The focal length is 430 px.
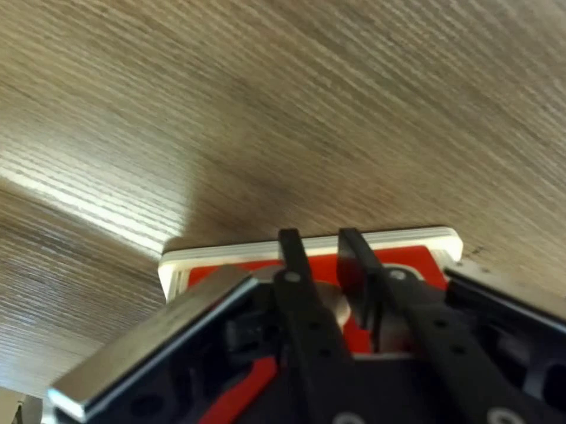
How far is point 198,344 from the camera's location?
0.099 metres

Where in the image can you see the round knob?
(333, 303)

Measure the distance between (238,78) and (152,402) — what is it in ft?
0.413

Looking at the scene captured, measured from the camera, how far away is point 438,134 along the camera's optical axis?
0.625 feet

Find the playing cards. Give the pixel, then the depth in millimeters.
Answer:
(419, 256), 205 millimeters

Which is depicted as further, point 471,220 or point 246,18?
point 471,220

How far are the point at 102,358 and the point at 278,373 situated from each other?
38 mm

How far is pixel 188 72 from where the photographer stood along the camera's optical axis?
0.168 meters

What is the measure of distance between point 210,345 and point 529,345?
0.075 metres

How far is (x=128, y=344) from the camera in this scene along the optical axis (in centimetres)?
9.6

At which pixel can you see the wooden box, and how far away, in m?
(233,252), 0.212 m

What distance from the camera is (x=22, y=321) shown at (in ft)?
0.784

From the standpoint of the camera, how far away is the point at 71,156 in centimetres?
18.5

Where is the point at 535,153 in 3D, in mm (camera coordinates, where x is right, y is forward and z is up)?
(110, 198, 25)

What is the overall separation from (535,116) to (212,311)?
0.160 meters

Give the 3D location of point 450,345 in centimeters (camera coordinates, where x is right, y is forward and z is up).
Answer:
(3.4, 9.2, -2.8)

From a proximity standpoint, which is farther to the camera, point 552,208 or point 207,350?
point 552,208

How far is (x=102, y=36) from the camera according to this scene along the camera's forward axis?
15.8 centimetres

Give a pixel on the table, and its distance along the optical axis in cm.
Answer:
(51, 88), 16.8 cm

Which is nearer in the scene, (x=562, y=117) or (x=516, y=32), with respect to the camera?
(x=516, y=32)

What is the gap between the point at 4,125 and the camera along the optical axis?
0.573 ft
